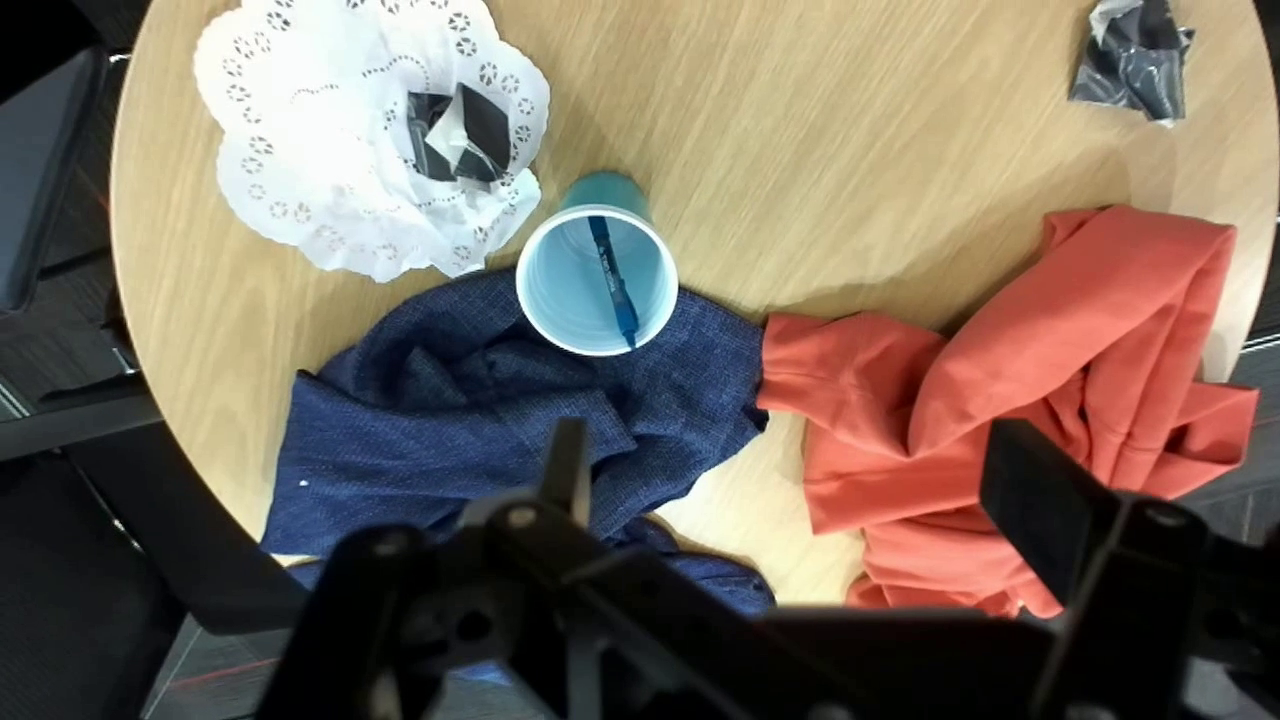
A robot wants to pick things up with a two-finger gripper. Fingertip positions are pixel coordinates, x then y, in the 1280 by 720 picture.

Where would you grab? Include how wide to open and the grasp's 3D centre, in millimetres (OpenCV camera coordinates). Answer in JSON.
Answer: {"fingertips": [[426, 176], [529, 115]], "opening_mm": 83, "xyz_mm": [-115, -146, 498]}

